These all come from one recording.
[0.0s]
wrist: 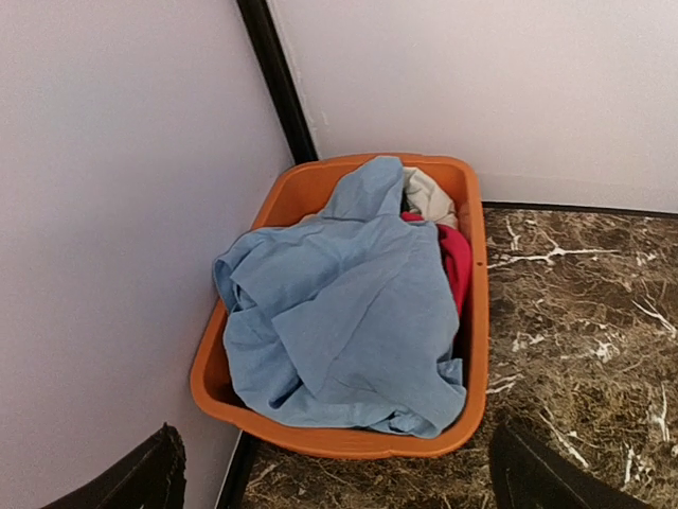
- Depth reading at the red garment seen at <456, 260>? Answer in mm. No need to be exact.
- 345 millimeters.
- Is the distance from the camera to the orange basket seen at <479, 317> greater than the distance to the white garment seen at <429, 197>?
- No.
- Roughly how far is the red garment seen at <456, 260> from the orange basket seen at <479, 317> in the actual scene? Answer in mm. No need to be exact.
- 64 millimeters.
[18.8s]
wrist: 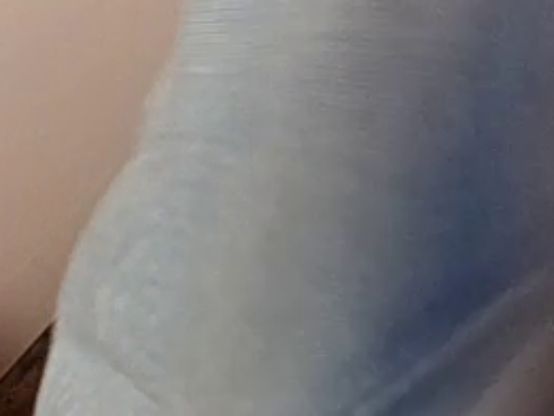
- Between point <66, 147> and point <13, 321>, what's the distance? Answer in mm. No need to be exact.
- 171 millimeters.
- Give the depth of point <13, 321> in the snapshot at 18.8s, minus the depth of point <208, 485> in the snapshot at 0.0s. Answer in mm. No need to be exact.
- 257 millimeters.
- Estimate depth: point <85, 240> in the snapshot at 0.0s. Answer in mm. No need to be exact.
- 239 millimeters.
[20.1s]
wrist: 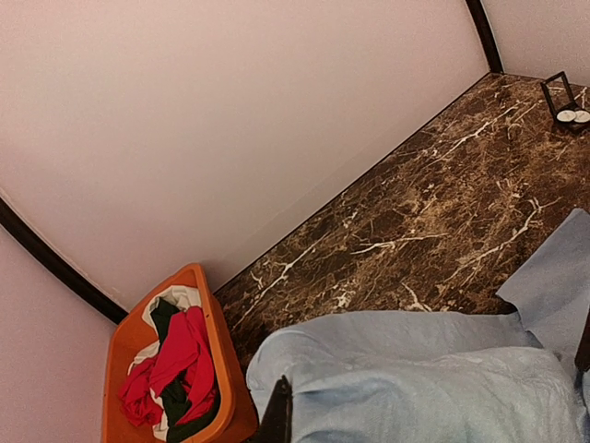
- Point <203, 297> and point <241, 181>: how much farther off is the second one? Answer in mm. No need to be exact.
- 139 millimeters.
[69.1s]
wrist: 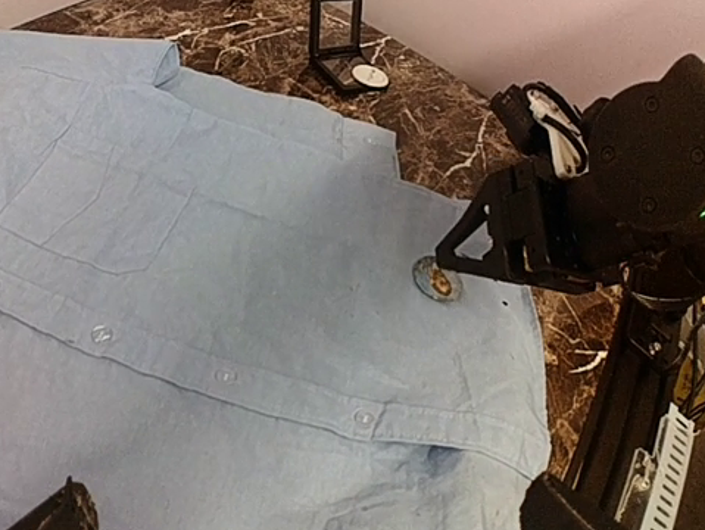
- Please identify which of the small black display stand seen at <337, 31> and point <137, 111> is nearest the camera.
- Point <137, 111>.
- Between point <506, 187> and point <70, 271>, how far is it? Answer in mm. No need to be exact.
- 285 millimeters.
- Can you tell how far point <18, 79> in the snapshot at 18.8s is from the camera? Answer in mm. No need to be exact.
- 533 millimeters.
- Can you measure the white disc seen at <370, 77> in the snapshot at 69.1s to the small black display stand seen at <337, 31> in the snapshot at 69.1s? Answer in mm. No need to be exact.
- 101 millimeters.
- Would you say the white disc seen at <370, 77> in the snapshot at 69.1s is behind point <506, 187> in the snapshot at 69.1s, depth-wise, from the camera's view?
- Yes.
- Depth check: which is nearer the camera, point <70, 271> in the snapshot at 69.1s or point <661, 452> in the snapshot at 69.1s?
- Point <70, 271> in the snapshot at 69.1s.
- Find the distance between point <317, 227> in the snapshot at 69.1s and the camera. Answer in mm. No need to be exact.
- 393 millimeters.
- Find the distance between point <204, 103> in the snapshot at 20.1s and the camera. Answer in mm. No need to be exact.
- 553 millimeters.
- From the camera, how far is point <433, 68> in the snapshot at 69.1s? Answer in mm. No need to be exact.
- 623 millimeters.
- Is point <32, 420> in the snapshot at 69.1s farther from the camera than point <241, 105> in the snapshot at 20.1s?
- No.
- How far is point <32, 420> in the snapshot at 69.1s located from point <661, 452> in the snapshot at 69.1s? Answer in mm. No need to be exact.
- 479 millimeters.
